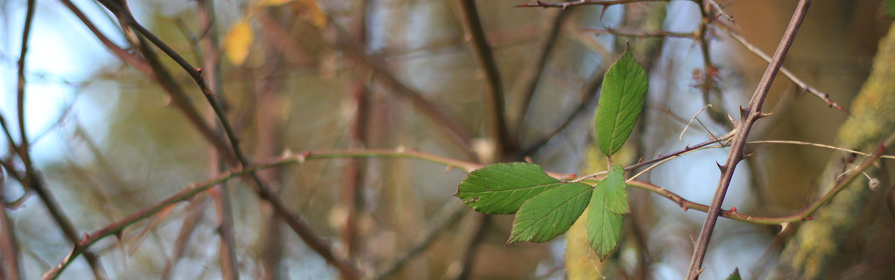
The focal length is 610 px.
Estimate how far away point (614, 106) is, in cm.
28.6
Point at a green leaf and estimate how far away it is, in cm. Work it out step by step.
Pixel: (619, 102)
Endpoints: (607, 155), (630, 51)
Apparent size = sqrt((630 - 607)^2 + (155 - 51)^2) = 107 px
Actual size: about 5.0 cm
Distance from the camera = focal length * actual size / apparent size = 610 * 5.0 / 107 = 28.5 cm
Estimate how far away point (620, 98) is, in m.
0.286
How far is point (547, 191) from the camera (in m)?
0.285
